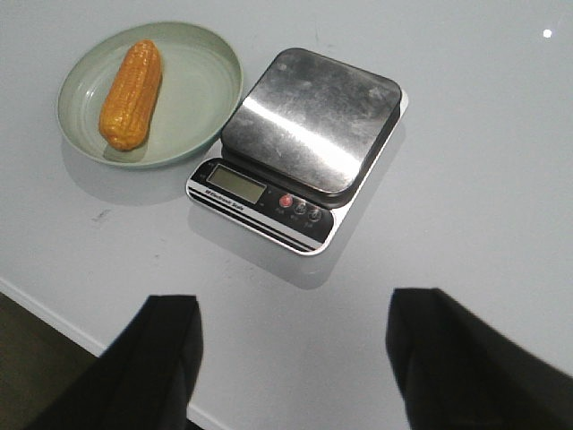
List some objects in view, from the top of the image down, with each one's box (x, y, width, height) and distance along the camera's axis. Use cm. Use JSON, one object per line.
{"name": "light green plate", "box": [57, 22, 186, 146], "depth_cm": 48.6}
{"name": "orange corn cob", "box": [99, 39, 63, 111], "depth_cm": 43.3}
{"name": "digital kitchen scale", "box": [186, 48, 221, 207], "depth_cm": 39.2}

